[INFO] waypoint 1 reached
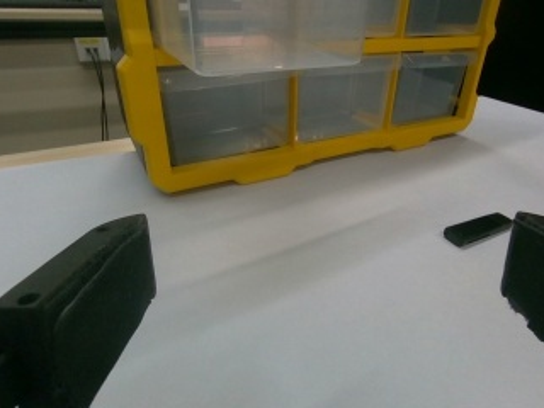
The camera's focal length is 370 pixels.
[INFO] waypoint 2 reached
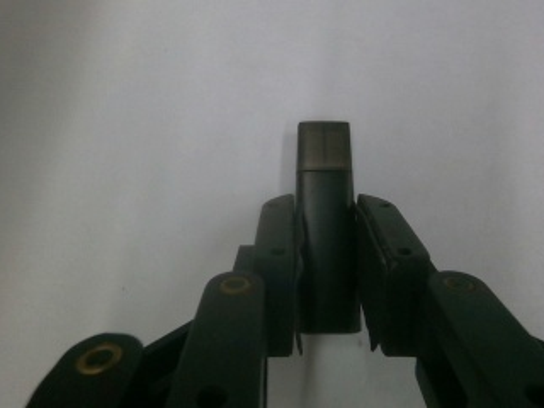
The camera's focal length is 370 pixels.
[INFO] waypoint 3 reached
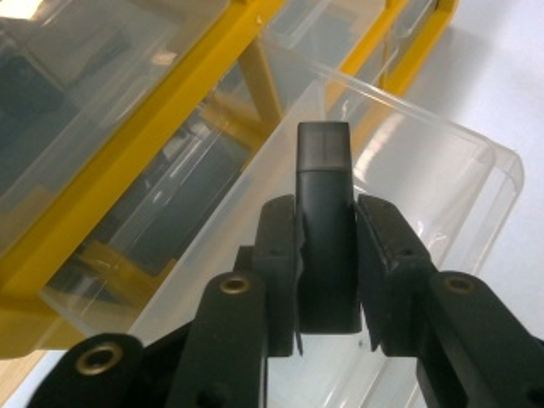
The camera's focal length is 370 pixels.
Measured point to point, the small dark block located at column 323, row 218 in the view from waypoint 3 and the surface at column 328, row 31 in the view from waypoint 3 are 14.7 centimetres apart.
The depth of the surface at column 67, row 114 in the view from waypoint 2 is 12.2 centimetres.
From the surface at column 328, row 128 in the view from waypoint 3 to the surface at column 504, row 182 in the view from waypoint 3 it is 5.9 centimetres.
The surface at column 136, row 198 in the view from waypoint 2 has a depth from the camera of 11.5 centimetres.
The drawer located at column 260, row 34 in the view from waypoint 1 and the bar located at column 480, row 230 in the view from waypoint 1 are 21.4 centimetres apart.
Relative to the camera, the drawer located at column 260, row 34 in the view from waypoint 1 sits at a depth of 21.0 centimetres.
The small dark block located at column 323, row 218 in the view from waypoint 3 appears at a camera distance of 9.1 centimetres.
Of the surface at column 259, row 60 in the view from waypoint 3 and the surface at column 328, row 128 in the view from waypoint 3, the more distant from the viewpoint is the surface at column 259, row 60 in the view from waypoint 3.
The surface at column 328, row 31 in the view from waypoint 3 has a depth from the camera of 19.9 centimetres.
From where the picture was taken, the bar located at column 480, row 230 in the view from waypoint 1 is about 27.6 centimetres away.
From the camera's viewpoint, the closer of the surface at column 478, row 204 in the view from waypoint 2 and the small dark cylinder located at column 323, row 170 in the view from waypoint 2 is the small dark cylinder located at column 323, row 170 in the view from waypoint 2.
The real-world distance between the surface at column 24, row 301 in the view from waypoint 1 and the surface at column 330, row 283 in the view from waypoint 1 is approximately 19.4 centimetres.
